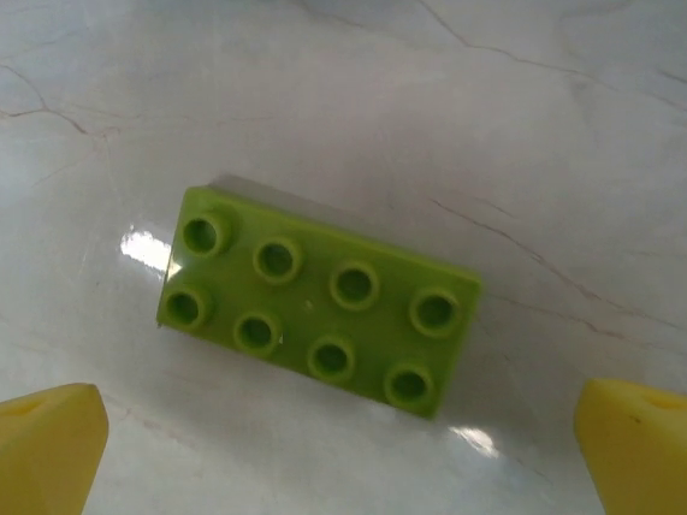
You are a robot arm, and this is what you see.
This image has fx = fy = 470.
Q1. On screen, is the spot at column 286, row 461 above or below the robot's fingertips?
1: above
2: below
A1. 2

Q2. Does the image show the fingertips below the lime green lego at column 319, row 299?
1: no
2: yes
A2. 2

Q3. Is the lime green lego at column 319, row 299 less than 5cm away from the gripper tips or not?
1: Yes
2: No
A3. 1

